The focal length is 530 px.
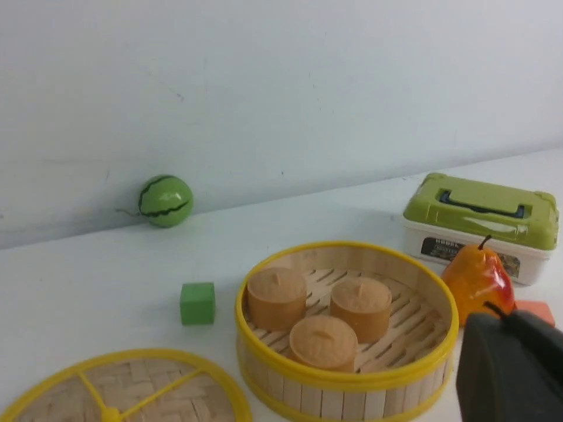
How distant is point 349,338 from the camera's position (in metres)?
0.480

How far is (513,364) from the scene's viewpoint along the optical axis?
93 millimetres

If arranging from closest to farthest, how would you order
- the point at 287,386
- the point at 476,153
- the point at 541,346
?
the point at 541,346, the point at 287,386, the point at 476,153

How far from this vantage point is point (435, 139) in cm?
97.3

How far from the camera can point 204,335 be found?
583 millimetres

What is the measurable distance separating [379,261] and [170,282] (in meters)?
0.261

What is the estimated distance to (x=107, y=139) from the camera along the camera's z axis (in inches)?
28.47

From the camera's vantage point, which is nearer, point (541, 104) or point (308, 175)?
point (308, 175)

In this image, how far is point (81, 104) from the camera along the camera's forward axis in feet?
2.263

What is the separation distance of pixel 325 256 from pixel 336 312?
9.9 cm

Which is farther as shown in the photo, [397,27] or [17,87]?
[397,27]

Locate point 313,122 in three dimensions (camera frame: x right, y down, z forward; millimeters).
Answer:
(51, -142, 847)

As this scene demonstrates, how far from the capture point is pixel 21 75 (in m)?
0.648

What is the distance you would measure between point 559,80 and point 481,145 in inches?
7.81

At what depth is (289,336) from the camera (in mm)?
527

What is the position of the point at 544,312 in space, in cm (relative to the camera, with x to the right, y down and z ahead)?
(28.8, 11.2, 57.6)

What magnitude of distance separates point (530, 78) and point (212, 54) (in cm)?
62.6

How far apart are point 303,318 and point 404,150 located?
54.4cm

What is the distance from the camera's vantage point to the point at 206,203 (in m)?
0.835

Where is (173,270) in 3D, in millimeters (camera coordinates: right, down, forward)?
(-140, 78, 693)

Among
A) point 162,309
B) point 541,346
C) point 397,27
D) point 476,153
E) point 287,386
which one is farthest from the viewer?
point 476,153

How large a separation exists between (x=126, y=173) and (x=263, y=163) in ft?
0.690
